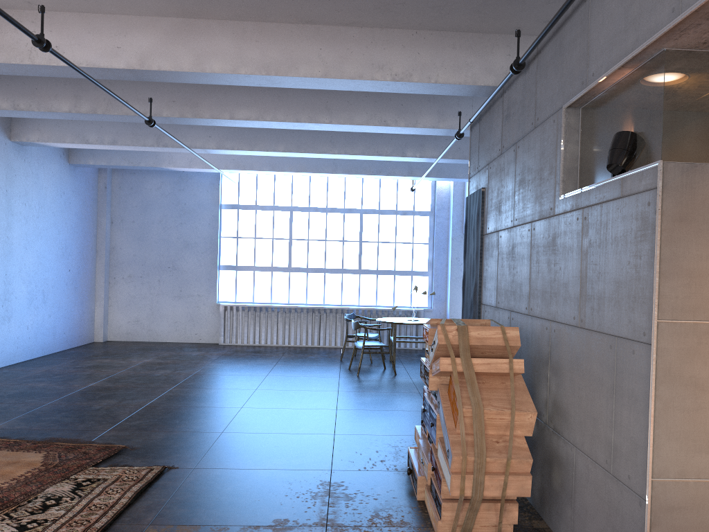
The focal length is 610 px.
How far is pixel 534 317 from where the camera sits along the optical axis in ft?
14.6

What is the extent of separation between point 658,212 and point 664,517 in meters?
1.35

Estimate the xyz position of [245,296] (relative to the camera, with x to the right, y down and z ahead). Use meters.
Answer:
(-2.93, 0.36, 13.29)

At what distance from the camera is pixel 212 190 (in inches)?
516

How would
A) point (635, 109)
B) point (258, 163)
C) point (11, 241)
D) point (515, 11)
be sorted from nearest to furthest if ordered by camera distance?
point (635, 109) → point (515, 11) → point (11, 241) → point (258, 163)

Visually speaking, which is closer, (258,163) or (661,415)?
(661,415)

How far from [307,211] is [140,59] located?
7591 millimetres

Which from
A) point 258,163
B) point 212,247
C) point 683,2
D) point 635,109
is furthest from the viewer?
point 212,247

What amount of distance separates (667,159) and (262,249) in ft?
36.5

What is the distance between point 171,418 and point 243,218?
7345mm

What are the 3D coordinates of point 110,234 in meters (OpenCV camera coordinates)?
(-5.73, -0.95, 13.01)

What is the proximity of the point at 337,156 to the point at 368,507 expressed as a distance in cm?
667

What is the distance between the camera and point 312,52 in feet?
19.3

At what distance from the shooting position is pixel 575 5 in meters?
3.78

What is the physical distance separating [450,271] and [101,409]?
7842 mm

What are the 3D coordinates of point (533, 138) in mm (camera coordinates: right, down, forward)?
(1143, -1056, 4587)

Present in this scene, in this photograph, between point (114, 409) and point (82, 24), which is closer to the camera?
point (82, 24)

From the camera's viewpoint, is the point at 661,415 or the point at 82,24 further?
the point at 82,24

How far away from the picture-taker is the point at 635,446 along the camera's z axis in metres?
2.84

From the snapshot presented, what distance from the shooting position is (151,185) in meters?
13.0

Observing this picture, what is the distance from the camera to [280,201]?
1330 cm

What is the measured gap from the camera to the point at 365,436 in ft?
19.9

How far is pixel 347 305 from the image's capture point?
13.4 m
